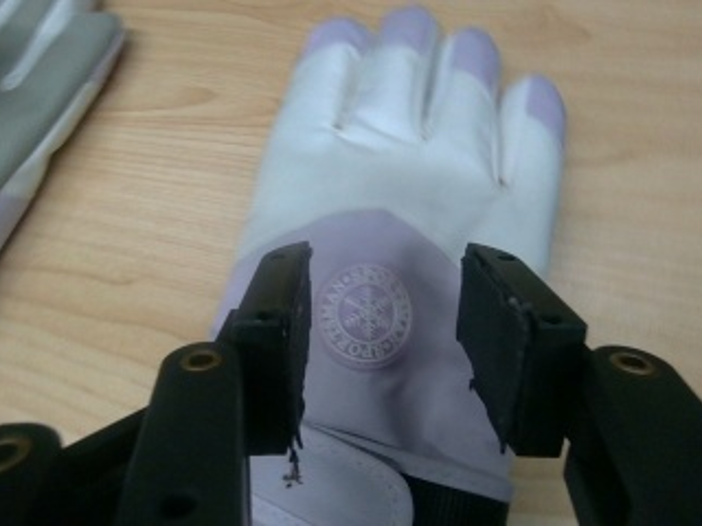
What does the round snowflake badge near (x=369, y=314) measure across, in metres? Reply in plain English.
The round snowflake badge near (x=369, y=314) measures 0.025 metres across.
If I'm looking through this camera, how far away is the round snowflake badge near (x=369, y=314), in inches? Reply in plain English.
From the lens, the round snowflake badge near (x=369, y=314) is about 5.2 inches away.
